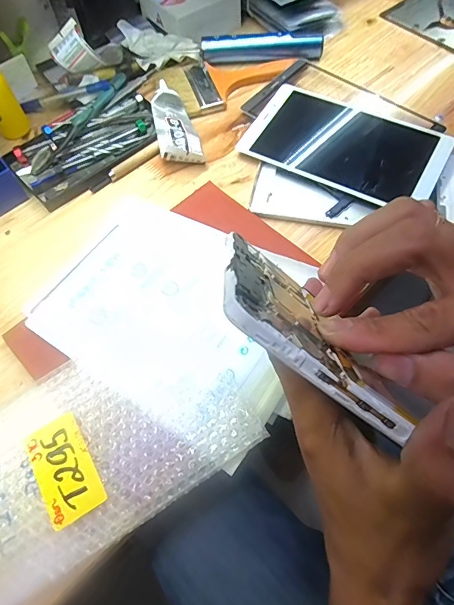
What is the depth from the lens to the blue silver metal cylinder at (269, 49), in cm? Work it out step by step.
Edge pixels: (201, 50), (323, 45)
True span across the view ≈ 15.7 cm
Span in the image = √((323 − 201)² + (50 − 45)²) = 122 px
Focal length ≈ 400 px
Depth = focal length × true span / span in the image = 400 × 15.7 / 122 = 51.5 cm
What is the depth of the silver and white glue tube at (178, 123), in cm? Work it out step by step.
Edge pixels: (161, 79), (184, 162)
True span across the view ≈ 9.9 cm
Span in the image = √((184 − 161)² + (162 − 79)²) = 86 px
Depth = focal length × true span / span in the image = 400 × 9.9 / 86 = 46.0 cm
